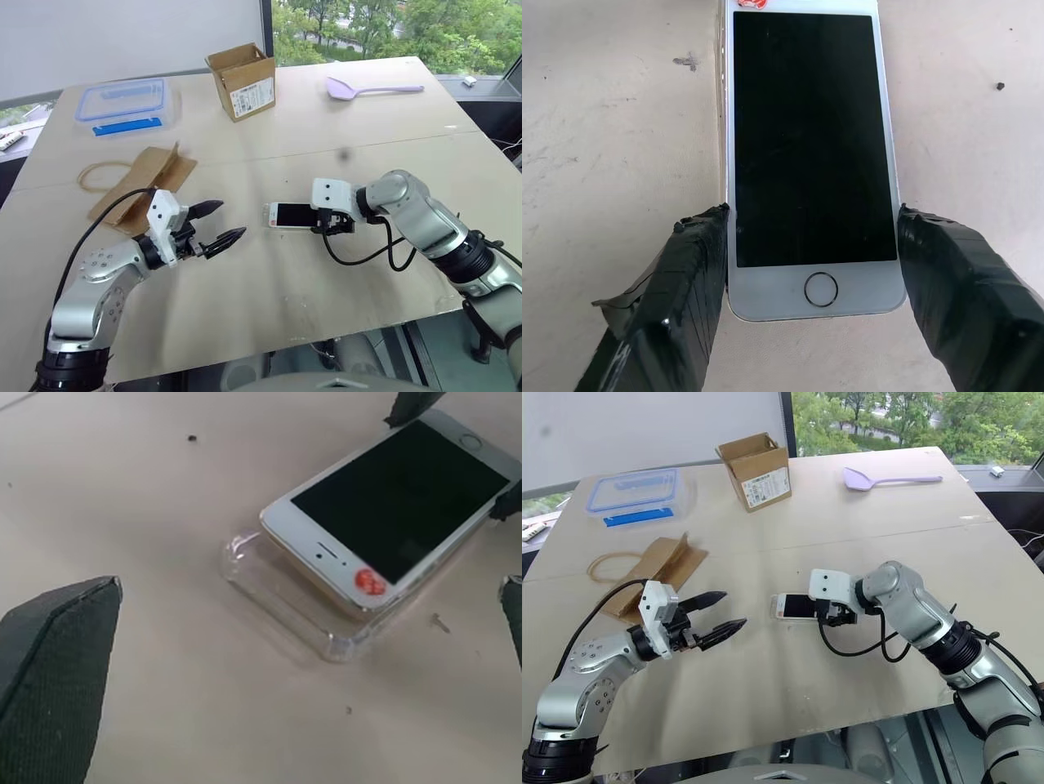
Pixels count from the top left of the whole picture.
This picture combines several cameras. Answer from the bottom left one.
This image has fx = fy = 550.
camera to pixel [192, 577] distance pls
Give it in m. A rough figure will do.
It's 0.18 m away.

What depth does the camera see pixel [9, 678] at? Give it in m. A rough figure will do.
It's 0.06 m away.

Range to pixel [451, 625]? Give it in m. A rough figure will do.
It's 0.18 m away.

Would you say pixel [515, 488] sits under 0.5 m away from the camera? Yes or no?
yes

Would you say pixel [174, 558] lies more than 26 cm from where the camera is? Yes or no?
no

